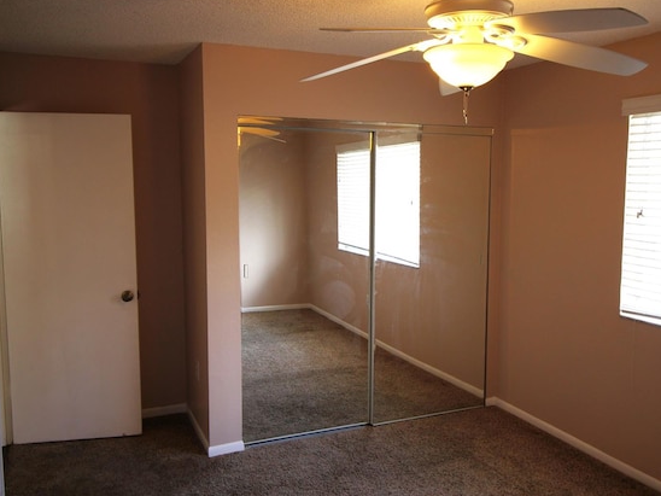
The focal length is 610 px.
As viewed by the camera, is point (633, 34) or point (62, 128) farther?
point (62, 128)

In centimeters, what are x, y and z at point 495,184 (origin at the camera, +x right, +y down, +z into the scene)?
(113, -44, 418)

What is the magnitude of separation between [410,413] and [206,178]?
6.79 ft

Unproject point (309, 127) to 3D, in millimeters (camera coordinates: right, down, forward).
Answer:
(-126, -727, 3700)

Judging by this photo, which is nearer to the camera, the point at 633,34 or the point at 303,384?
the point at 633,34

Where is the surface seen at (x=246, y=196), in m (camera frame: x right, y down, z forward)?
(-0.50, -0.31, 3.66)

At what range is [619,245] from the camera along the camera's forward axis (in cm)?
330

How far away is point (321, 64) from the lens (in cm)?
367

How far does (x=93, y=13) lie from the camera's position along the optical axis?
111 inches

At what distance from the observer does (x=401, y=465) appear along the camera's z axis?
3.45 metres

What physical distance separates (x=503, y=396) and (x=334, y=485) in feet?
5.30

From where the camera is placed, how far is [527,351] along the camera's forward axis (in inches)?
159

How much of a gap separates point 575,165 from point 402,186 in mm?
1065

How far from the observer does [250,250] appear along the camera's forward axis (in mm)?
3717

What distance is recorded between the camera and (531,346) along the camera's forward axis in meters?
4.00

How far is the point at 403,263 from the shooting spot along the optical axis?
4.11 m

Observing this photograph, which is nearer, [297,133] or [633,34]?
[633,34]

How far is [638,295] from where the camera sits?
127 inches

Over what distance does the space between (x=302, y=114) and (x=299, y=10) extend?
0.97 meters

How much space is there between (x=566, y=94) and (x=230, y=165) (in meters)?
2.02

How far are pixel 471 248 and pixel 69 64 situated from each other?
2.85 meters
